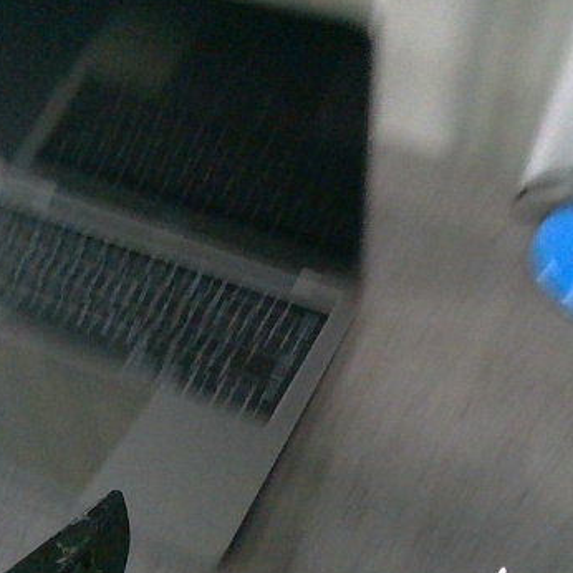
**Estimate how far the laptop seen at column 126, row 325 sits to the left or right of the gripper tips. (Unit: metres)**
About 0.143 metres left, I think.

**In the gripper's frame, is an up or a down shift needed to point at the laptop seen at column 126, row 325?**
Go down.

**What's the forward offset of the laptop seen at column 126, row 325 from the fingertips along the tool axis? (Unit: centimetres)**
Around 30.2 centimetres to go.

